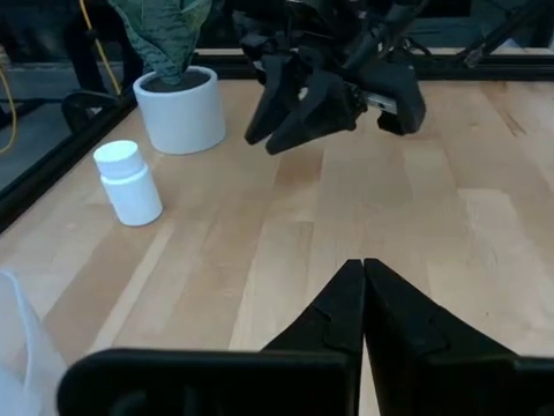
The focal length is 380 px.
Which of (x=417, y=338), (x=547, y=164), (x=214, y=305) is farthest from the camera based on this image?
(x=547, y=164)

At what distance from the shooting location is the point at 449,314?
6.7cm

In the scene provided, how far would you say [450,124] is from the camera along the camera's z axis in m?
0.470

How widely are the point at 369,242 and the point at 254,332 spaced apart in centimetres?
12.4

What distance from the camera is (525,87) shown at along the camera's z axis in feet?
1.796

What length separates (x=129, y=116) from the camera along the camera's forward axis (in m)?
0.552

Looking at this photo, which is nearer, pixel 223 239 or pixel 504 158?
pixel 223 239

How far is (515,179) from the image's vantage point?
1.194ft

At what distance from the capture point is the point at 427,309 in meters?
0.070

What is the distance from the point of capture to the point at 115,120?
0.534 m

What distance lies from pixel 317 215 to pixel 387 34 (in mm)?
164

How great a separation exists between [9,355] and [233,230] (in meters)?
0.175

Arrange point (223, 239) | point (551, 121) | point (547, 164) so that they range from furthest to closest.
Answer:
point (551, 121)
point (547, 164)
point (223, 239)

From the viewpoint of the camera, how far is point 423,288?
26.9cm

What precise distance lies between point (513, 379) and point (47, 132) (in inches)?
109.68

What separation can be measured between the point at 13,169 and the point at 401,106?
230.8 cm

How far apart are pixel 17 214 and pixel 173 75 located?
209mm

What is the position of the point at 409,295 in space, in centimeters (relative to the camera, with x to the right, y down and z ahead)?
(2.8, 1.8, 7.6)

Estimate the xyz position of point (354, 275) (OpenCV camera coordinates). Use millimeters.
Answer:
(19, 16, 89)

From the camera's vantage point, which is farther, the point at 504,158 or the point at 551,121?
the point at 551,121

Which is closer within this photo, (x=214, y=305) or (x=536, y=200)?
(x=214, y=305)

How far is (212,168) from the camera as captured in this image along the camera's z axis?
0.428 m

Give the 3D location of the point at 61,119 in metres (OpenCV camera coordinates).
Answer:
(-1.361, -0.562, 2.529)
